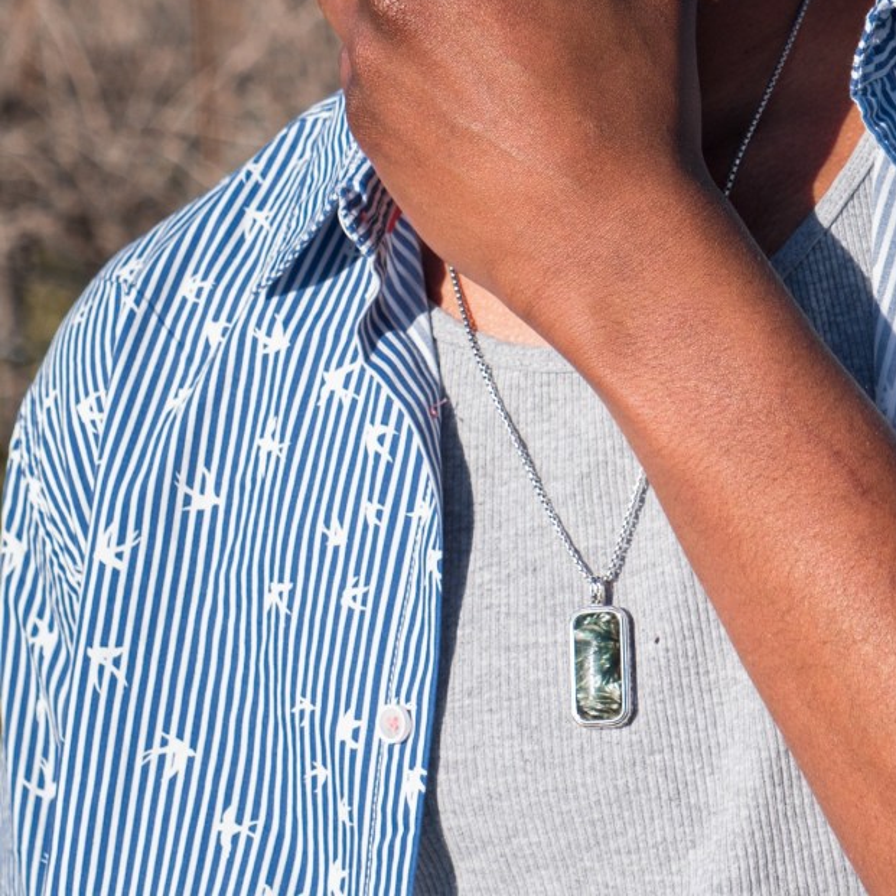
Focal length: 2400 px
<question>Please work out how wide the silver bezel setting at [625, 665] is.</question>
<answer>1.8 centimetres</answer>
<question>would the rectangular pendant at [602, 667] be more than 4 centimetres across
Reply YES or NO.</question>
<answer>NO</answer>
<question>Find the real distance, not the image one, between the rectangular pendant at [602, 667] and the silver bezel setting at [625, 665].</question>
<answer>0.6 centimetres</answer>
